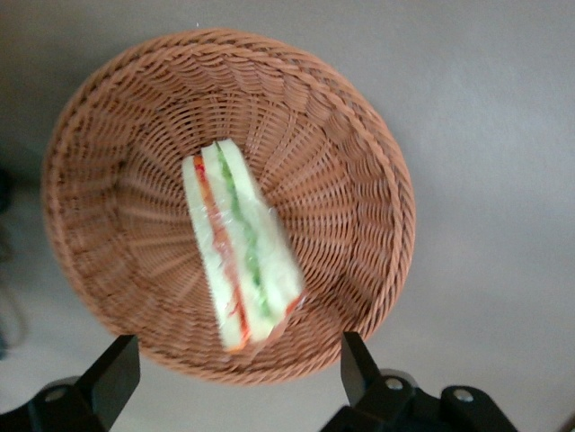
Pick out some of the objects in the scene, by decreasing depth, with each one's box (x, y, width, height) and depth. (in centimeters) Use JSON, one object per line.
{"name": "brown wicker basket", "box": [43, 29, 372, 355], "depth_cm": 32.2}
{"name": "wrapped sandwich", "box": [182, 140, 122, 212], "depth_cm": 22.2}

